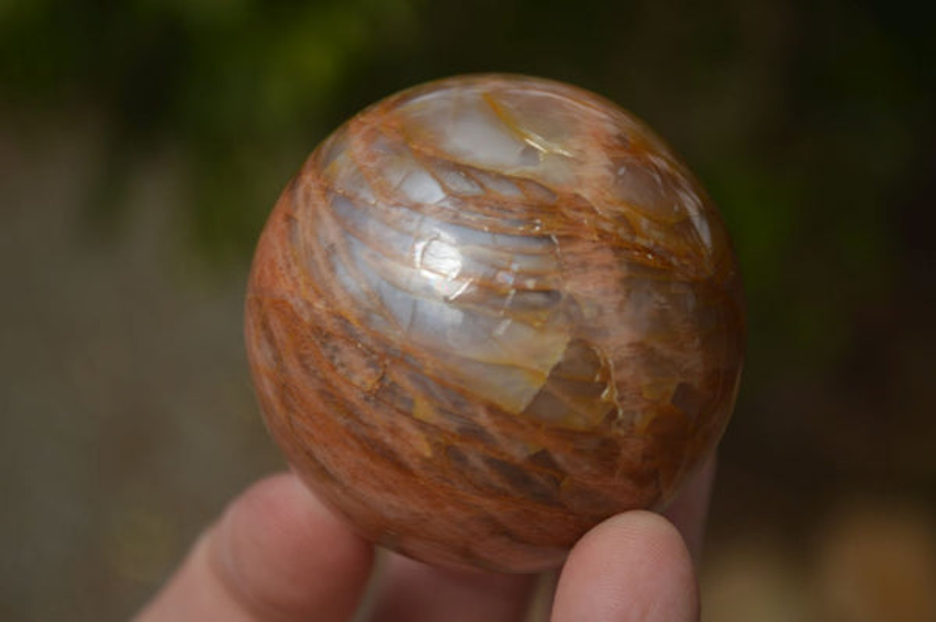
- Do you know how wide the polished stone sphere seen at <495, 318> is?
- 55 millimetres, roughly.
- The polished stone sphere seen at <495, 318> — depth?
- The depth is 168 millimetres.
